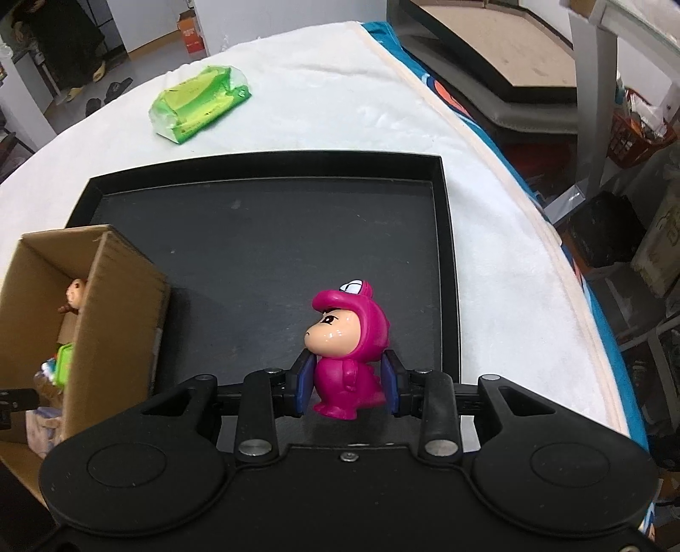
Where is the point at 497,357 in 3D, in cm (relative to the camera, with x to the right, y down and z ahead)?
(11.5, 6.0, 22.2)

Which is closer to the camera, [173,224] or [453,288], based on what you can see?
[453,288]

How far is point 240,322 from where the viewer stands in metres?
0.243

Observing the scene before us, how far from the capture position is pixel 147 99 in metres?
0.441

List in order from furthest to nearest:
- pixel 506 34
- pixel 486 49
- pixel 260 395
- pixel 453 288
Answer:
pixel 506 34, pixel 486 49, pixel 453 288, pixel 260 395

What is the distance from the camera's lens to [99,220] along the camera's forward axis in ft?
0.981

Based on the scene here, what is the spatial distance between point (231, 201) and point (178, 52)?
225.2 centimetres

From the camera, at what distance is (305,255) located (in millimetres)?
265

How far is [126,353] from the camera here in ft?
0.579

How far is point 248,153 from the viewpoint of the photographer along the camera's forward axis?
0.274 m

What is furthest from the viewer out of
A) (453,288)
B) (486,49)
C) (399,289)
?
(486,49)

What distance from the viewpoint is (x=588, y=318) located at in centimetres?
22.3

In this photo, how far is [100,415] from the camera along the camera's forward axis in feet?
0.468

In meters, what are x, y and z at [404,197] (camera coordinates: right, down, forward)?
(0.052, -0.078, 0.287)

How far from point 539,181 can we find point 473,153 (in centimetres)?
42.0

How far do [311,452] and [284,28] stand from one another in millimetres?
1698

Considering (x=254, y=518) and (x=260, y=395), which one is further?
(x=260, y=395)

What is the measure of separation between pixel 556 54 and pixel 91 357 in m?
0.935

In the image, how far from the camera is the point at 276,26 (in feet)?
3.698

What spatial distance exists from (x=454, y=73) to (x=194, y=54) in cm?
192.9

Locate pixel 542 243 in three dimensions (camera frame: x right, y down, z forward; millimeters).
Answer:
(180, -34, 255)

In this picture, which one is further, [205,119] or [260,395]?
[205,119]

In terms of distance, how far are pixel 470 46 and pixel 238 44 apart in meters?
0.460
